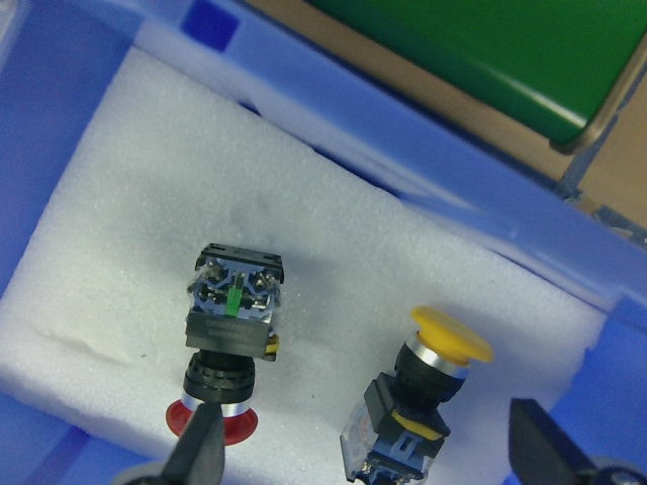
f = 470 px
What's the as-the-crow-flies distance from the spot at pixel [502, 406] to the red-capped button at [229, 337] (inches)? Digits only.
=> 6.1
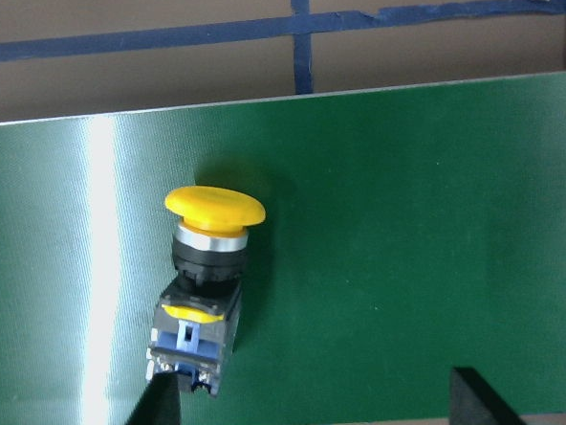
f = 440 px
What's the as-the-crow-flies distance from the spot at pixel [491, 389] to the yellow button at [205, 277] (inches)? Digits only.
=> 4.0
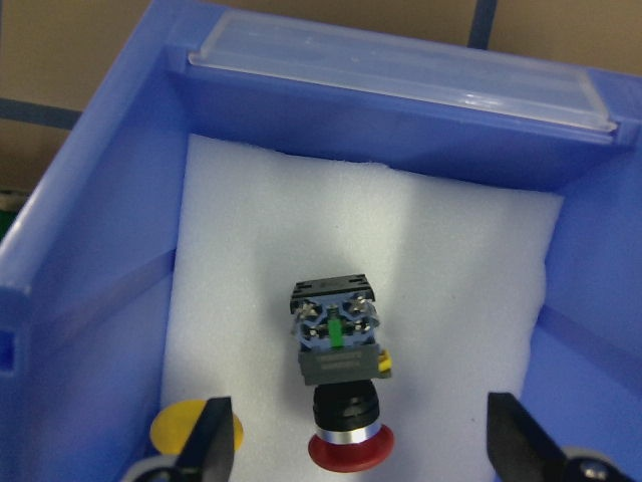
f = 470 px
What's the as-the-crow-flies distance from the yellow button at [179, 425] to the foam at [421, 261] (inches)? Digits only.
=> 5.0
